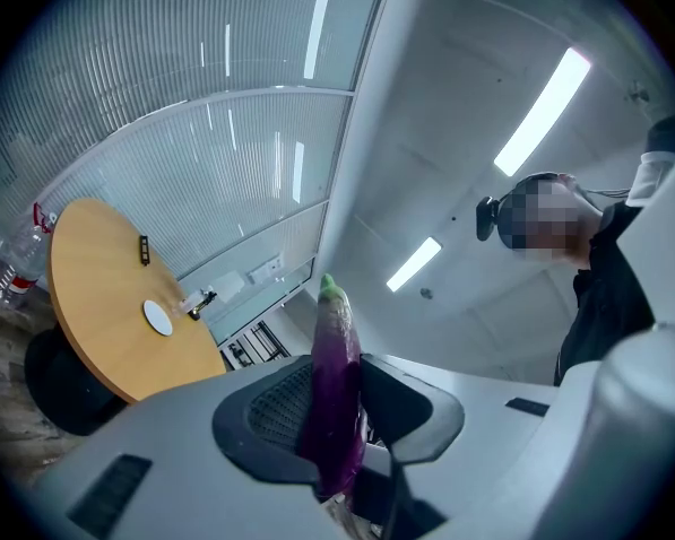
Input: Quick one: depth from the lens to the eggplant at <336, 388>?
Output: 9.3 cm
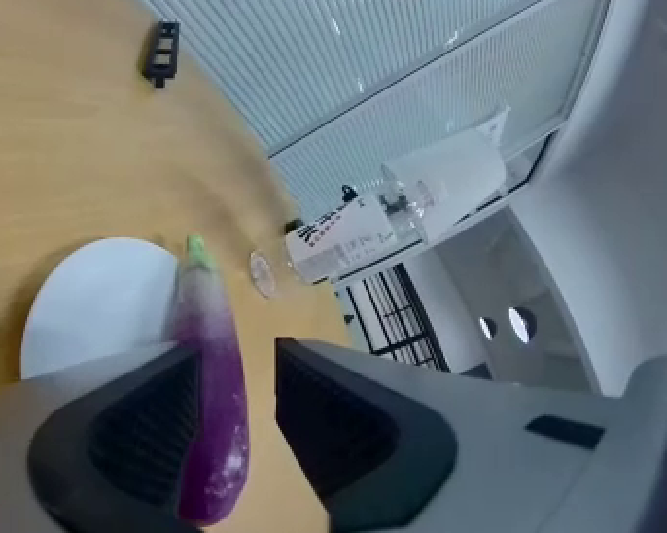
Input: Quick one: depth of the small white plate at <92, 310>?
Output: 11.4 cm
